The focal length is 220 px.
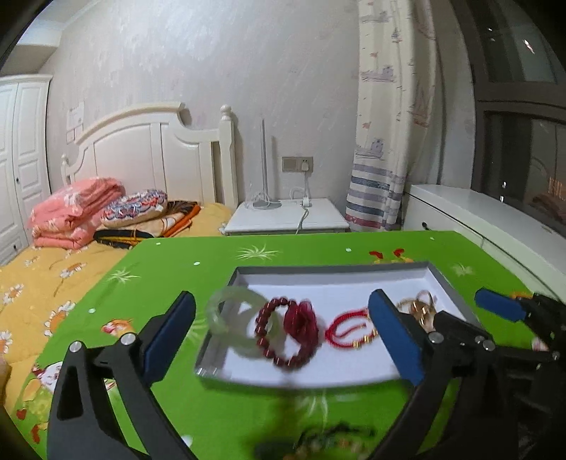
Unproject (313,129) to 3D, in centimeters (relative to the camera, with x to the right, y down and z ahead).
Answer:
(17.6, -57.4, 110.8)

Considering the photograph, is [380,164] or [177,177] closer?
[380,164]

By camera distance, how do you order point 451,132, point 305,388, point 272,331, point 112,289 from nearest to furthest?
1. point 305,388
2. point 272,331
3. point 112,289
4. point 451,132

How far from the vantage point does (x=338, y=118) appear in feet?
3.55

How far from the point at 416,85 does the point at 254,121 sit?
33.37 inches

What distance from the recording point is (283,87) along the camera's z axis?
1.01 meters

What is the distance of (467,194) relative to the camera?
0.59 meters

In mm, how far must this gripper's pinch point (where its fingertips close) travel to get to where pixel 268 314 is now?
85

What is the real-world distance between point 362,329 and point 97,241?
1.19 meters

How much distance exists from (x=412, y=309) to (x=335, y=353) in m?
0.11

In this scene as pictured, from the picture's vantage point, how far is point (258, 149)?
1.15m

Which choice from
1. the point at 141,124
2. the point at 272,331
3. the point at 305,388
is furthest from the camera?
the point at 141,124

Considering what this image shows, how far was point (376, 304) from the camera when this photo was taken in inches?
4.04

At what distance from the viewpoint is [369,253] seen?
1.224 ft

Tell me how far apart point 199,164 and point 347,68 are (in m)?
1.03

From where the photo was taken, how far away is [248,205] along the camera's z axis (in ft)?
3.89

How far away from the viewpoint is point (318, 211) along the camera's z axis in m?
1.04

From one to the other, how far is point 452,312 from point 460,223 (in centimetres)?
37.2

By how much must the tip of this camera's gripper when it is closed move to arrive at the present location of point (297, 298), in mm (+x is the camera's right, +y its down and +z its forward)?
(20, 49, 141)

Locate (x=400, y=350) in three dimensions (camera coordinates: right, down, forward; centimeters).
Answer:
(5.0, 5.0, 7.2)

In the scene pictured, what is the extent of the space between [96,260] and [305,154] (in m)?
1.18

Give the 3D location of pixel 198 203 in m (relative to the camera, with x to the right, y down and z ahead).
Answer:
(-0.462, -0.160, 1.146)

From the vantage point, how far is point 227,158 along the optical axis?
1113mm

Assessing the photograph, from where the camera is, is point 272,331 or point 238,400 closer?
point 238,400

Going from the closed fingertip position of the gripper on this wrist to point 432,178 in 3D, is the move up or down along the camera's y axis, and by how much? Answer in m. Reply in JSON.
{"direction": "up", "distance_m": 0.253}

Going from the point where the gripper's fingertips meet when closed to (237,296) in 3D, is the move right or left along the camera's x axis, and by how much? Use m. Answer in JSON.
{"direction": "left", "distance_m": 0.047}

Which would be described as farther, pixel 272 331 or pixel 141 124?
pixel 141 124
